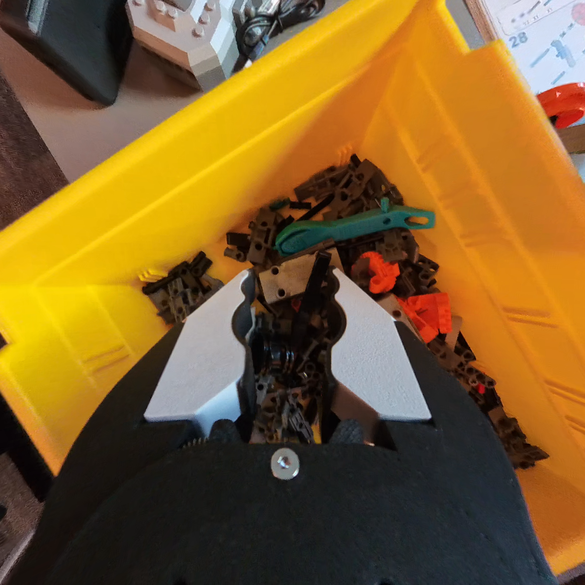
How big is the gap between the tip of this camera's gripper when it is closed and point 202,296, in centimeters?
7.0

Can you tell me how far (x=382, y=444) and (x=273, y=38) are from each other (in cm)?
25.4

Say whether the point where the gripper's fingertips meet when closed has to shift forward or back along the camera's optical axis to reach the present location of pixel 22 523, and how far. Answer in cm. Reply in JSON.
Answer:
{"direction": "forward", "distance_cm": 81.3}

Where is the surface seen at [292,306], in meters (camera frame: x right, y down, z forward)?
(0.000, 0.010, 0.179)

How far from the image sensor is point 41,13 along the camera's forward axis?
12.7 centimetres

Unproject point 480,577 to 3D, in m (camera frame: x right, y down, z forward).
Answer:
(0.029, 0.043, 0.037)

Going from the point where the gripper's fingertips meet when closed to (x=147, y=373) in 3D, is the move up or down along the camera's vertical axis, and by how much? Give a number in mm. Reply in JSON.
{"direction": "down", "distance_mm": 39}

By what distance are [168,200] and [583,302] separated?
0.179 m

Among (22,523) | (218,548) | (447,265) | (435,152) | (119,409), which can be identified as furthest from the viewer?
(22,523)

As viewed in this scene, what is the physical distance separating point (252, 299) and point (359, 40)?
115mm

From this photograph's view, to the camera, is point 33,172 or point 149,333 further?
point 33,172

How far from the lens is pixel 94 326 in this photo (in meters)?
0.131

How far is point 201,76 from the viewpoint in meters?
0.163

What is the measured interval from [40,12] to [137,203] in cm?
12.7

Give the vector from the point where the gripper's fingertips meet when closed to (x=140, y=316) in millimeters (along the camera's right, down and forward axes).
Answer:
(-100, 30, 10)

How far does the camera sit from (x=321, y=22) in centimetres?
8.2

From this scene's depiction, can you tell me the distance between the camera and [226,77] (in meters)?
0.171

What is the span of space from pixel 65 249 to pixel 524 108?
182 millimetres

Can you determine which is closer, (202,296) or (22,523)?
(202,296)

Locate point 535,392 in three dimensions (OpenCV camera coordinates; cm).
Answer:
(14.4, 5.9, 14.6)

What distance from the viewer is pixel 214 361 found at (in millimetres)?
77

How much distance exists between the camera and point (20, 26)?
0.126m

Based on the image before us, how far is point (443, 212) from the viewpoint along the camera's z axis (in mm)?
135

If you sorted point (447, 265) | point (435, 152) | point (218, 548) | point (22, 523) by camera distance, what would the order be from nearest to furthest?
1. point (218, 548)
2. point (435, 152)
3. point (447, 265)
4. point (22, 523)

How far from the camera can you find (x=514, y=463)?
179 mm

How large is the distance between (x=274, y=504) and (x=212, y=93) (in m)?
0.116
